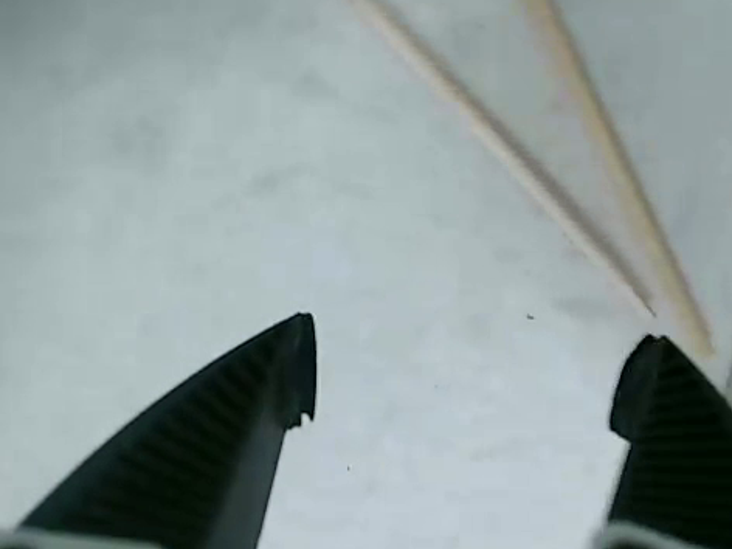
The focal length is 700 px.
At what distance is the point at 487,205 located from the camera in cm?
23.6

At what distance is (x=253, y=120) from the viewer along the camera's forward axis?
20.8 centimetres

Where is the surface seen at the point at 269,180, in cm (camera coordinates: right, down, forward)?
(-3.0, -2.9, 21.6)

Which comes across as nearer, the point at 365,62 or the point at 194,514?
the point at 194,514

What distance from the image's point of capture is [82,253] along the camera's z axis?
212mm

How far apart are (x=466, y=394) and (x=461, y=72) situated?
0.382 feet

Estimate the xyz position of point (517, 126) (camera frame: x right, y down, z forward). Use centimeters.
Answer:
(4.9, -4.8, 22.8)

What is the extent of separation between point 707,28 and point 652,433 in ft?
0.581

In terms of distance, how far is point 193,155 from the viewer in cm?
20.8

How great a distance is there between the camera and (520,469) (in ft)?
0.928

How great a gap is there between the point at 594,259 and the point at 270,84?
129mm

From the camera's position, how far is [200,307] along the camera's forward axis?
0.746 feet

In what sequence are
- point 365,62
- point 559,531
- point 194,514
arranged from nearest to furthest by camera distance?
1. point 194,514
2. point 365,62
3. point 559,531

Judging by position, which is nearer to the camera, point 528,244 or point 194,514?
point 194,514

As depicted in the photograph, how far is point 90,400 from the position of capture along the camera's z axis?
0.759ft

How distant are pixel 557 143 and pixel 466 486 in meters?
0.135

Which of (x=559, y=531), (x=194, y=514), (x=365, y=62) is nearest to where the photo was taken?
(x=194, y=514)

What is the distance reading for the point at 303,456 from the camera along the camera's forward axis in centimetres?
25.8

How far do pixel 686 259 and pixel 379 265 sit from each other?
0.114 m

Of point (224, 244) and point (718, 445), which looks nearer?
point (718, 445)

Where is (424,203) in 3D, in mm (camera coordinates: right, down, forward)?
(19, -23, 231)

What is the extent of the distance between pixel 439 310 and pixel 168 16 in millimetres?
130

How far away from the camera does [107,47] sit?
190 millimetres
